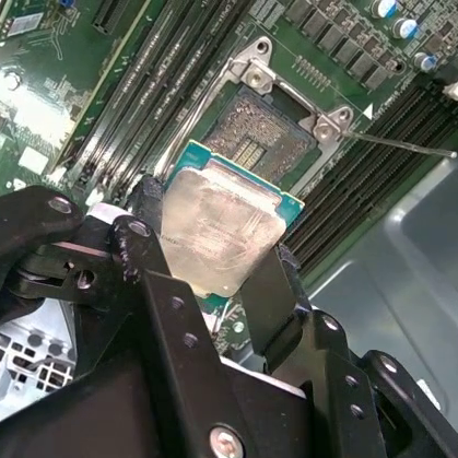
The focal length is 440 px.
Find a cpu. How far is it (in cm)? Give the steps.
Position in the image: (224, 224)
Edge pixels: (163, 199), (263, 255)
Span in pixels = √((263 - 163)² + (255 - 199)²) = 115 px
Physical span ≈ 4.0 cm
Depth = focal length × physical span / span in pixels = 440 × 4.0 / 115 = 15.3 cm
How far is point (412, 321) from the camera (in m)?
0.207
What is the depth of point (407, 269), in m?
0.226
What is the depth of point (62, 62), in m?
0.210
